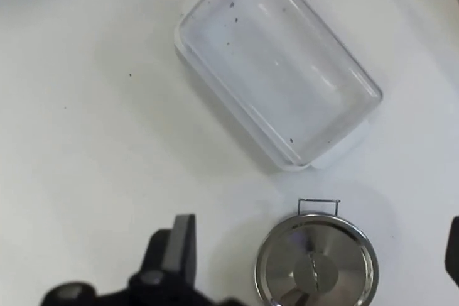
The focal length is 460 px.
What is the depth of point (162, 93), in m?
0.409
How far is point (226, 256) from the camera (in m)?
0.423
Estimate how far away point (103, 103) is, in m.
0.416
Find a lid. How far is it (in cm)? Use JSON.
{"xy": [318, 262], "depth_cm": 37.5}
